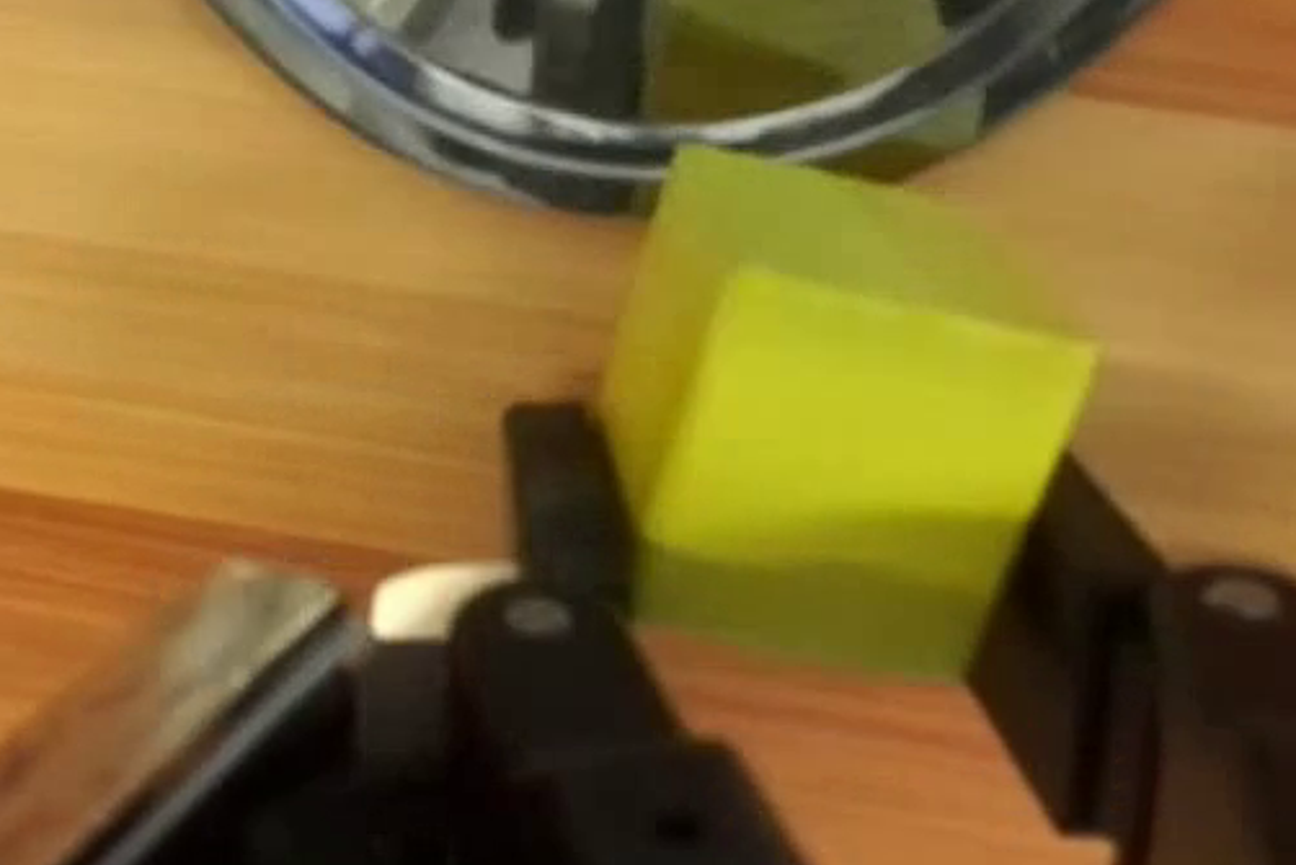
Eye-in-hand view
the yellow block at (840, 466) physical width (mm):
39
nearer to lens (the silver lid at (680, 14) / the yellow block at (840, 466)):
yellow block
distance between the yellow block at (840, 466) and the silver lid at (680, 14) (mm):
46
